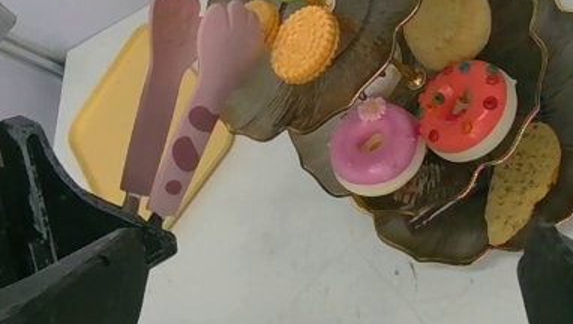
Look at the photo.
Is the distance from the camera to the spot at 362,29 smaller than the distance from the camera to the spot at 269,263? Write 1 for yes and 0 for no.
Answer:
1
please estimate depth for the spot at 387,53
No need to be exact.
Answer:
33 centimeters
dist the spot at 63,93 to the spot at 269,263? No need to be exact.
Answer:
54 centimeters
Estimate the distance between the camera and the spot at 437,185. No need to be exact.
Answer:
43 centimeters
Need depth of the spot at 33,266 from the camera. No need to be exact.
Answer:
30 centimeters
